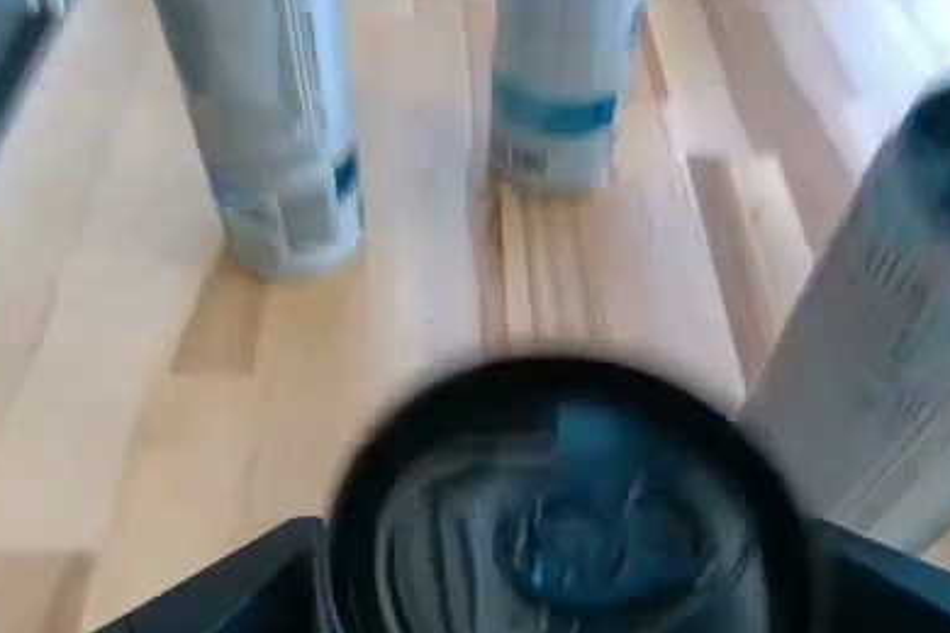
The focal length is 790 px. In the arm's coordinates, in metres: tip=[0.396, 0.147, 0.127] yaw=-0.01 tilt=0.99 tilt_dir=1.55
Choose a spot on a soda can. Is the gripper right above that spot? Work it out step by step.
Soda can: at (573, 13)
Where the gripper would land: (563, 545)
Gap right in the image ≈ 0.021 m
Gap up in the image ≈ 0.232 m
Image right, in the arm's axes = (cos(yaw), sin(yaw)) = (cos(-0.01), sin(-0.01)) = (1.000, -0.010)
Image up, in the arm's axes = (-sin(yaw), cos(yaw)) = (0.010, 1.000)
Move = gap right × image right + gap up × image up = 0.021 × (1.000, -0.010) + 0.232 × (0.010, 1.000) = (0.023, 0.232) m
Target = tip + move = (0.396, 0.147) + (0.023, 0.232) = (0.419, 0.379) m
Distance to move = √(0.023² + 0.232²) = 0.233 m
Lined up (within 0.02 m)? 0.233 ≥ 0.02, so no
